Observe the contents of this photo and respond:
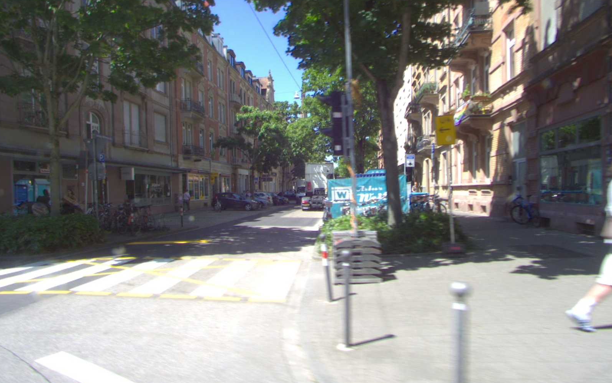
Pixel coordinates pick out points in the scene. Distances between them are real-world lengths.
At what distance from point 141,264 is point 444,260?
6.75m

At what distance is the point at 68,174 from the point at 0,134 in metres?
3.79

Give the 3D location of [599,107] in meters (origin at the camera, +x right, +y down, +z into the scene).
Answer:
(6.65, -1.83, 8.53)

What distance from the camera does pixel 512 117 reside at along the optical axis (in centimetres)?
1366

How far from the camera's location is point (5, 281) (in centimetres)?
725

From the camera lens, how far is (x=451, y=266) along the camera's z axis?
7005mm

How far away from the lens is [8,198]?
15.4 meters

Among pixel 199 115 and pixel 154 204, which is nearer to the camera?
pixel 154 204

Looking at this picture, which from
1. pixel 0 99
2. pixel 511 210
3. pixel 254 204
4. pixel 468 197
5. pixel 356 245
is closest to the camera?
pixel 356 245

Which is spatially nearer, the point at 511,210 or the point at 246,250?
the point at 246,250

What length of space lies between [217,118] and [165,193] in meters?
13.8

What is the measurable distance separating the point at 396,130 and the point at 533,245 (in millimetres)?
42392

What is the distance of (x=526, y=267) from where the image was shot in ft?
21.5

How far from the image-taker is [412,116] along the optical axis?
32944mm

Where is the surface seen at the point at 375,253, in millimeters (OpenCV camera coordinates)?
(1634, 1409, 8857)

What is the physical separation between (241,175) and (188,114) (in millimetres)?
18789

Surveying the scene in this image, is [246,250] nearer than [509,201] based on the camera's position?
Yes

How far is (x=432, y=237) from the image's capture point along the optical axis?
8.98 metres

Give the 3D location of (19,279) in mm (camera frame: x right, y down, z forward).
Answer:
(-5578, 1648, 7342)

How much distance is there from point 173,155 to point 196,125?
5.98 meters

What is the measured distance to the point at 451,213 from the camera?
63.2 feet

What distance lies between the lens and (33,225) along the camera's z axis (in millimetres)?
10112

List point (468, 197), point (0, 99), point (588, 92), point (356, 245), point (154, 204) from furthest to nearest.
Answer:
1. point (154, 204)
2. point (468, 197)
3. point (0, 99)
4. point (588, 92)
5. point (356, 245)
